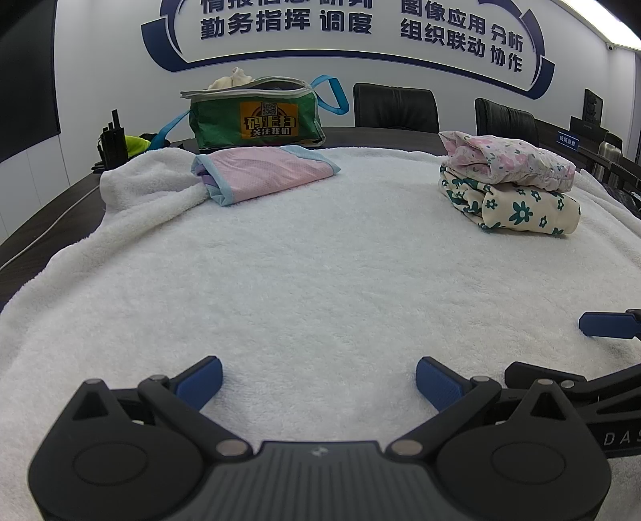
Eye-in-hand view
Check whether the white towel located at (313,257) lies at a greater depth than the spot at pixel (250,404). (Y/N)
Y.
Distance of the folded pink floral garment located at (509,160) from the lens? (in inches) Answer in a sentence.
From the viewpoint of this photo, the folded pink floral garment located at (509,160) is 9.3 in away.
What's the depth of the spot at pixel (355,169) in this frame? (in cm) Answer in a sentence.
The z-distance from the camera to the spot at pixel (355,169) is 43.2 cm.
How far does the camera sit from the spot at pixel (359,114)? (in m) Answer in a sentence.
Along the camera's viewing axis, the spot at pixel (359,114) is 1.368 m out.
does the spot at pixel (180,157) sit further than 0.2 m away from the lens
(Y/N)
Y.
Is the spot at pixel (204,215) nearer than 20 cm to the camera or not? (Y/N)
N.
